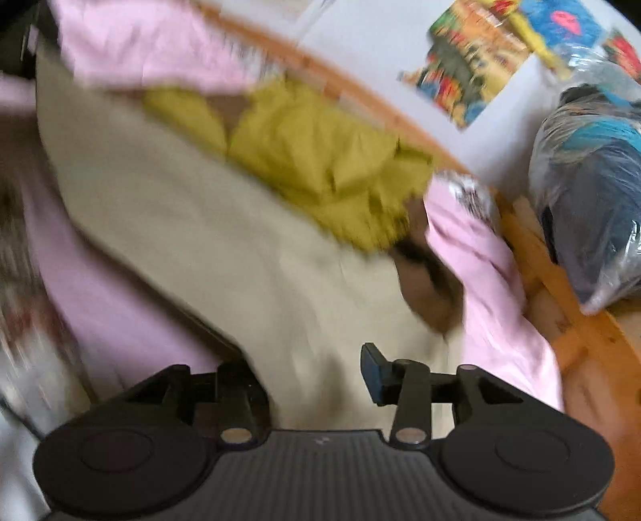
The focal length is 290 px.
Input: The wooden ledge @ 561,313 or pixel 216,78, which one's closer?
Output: the wooden ledge @ 561,313
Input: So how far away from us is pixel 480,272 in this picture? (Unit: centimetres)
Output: 43.4 cm
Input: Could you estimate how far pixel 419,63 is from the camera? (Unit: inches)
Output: 24.1 in
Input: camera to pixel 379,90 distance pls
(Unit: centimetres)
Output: 67.7 cm
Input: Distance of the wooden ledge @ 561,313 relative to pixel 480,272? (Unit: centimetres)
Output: 15.7 cm
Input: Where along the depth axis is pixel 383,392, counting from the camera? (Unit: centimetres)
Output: 9.2 cm
